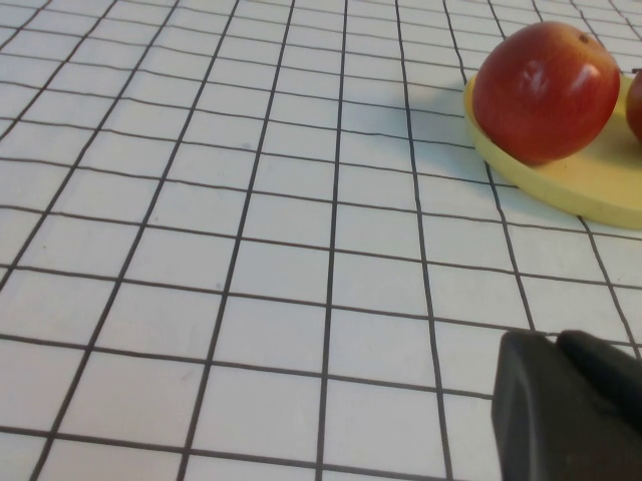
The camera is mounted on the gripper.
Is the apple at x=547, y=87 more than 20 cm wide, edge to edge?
no
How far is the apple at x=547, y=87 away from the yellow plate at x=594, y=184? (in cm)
~7.8 cm
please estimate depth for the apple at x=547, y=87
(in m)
~0.349 m
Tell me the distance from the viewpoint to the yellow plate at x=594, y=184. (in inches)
~15.3 in
